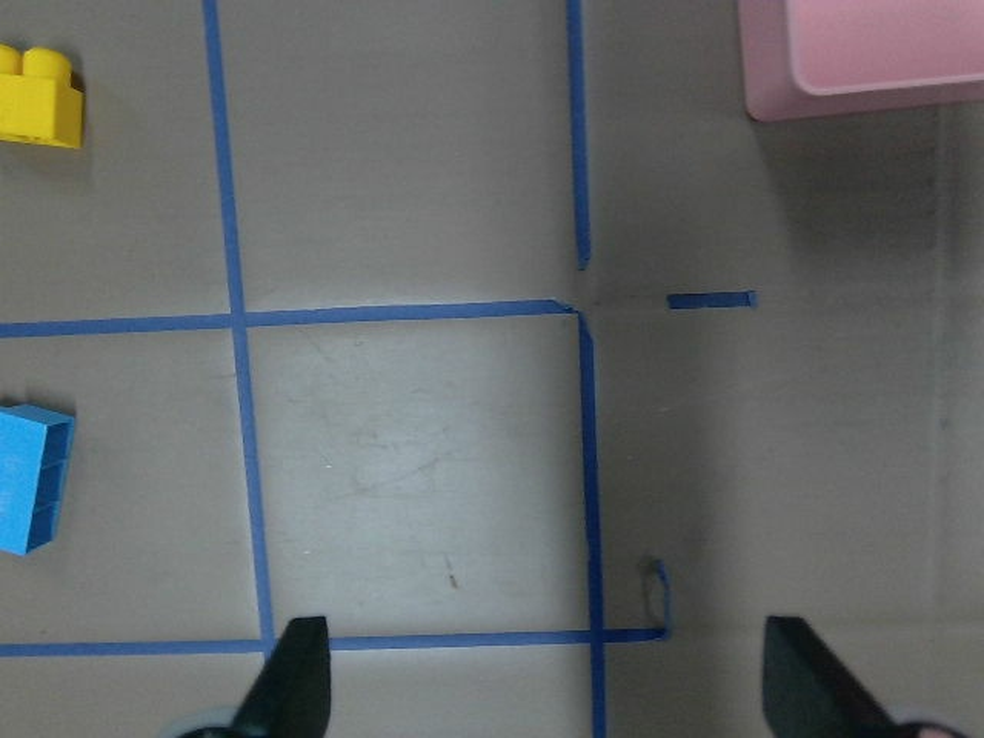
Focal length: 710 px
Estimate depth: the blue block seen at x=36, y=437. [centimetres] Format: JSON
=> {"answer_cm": 46.6}
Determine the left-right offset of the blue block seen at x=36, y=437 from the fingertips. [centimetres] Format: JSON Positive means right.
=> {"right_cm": -31.5}
